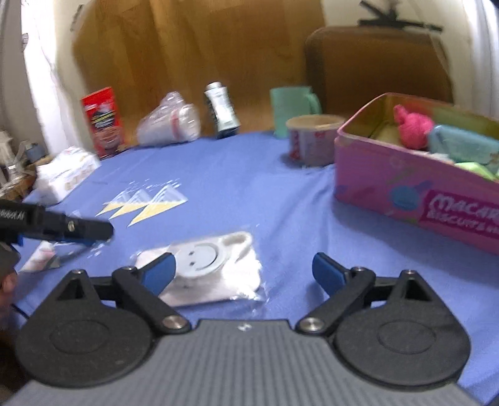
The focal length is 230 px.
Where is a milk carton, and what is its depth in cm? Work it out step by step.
Pixel: (221, 109)
Edge pixels: (210, 112), (232, 106)
Span in pixels = sqrt((232 - 210)^2 + (112 - 106)^2) = 23 px
Actual span: about 5.1 cm
Depth = focal length * actual span / span in pixels = 230 * 5.1 / 23 = 51.0 cm
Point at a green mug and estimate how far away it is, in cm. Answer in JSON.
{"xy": [293, 106], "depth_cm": 40.9}
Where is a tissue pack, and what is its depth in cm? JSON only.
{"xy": [65, 175], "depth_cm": 38.1}
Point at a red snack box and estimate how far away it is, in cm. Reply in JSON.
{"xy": [103, 122], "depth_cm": 51.3}
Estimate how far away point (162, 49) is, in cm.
49.8
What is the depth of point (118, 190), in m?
0.351
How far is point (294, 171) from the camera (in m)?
0.292
